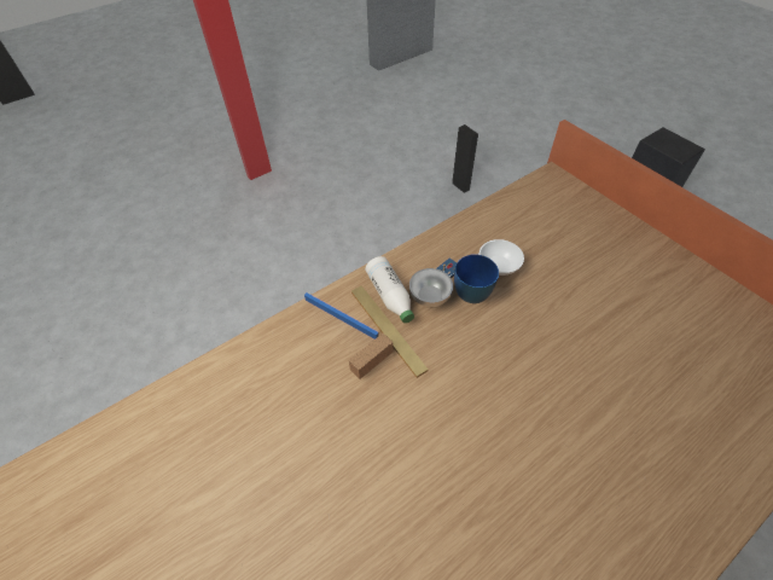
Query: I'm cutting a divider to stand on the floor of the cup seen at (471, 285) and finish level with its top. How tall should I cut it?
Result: Around 3 inches
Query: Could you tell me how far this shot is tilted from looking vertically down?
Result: Around 38°
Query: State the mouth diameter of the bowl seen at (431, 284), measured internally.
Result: Around 4 inches
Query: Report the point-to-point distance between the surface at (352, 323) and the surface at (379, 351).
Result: Around 4 inches
